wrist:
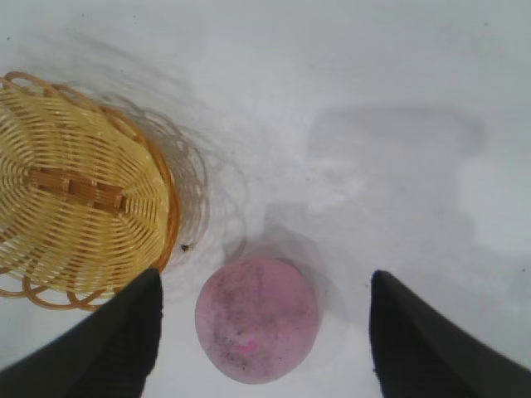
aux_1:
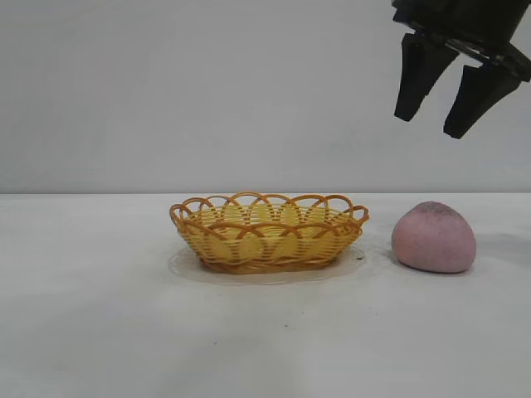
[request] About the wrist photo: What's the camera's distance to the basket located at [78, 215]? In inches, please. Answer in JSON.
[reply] {"answer_in": 10}
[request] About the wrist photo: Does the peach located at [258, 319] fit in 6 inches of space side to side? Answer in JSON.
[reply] {"answer": true}
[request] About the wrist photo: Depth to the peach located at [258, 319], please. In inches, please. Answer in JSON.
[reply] {"answer_in": 8}
